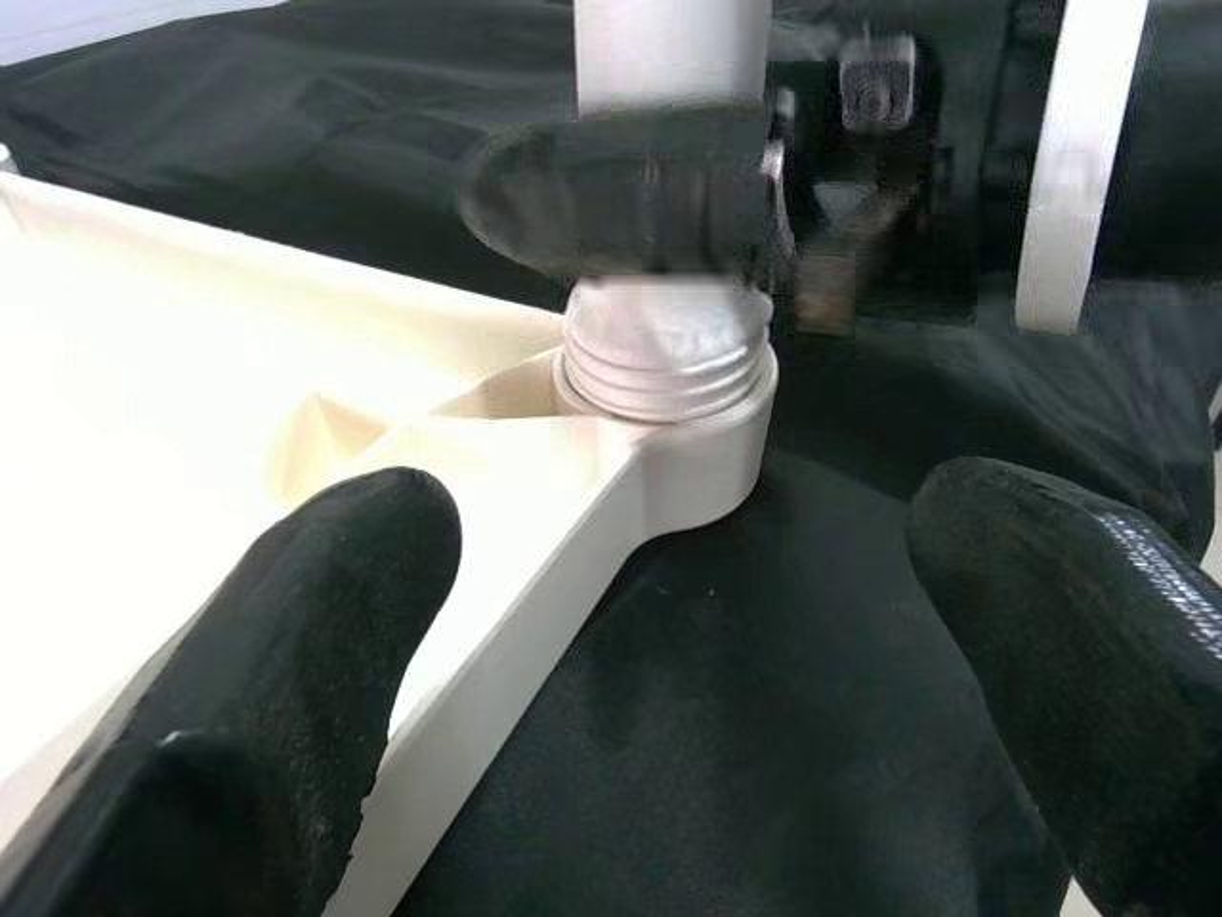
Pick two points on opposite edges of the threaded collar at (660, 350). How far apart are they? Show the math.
Actual size ≈ 4.1 cm
Edges: (562, 350), (762, 350)
Apparent size = 762 - 562 = 200 px
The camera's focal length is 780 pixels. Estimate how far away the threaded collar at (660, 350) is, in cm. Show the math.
Depth = focal length * actual size / apparent size = 780 * 4.1 / 200 = 16.0 cm
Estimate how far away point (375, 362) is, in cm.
21.0
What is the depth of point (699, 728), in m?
0.15
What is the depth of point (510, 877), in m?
0.13
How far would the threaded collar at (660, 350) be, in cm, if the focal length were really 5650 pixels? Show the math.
Depth = focal length * actual size / apparent size = 5650 * 4.1 / 200 = 115.8 cm
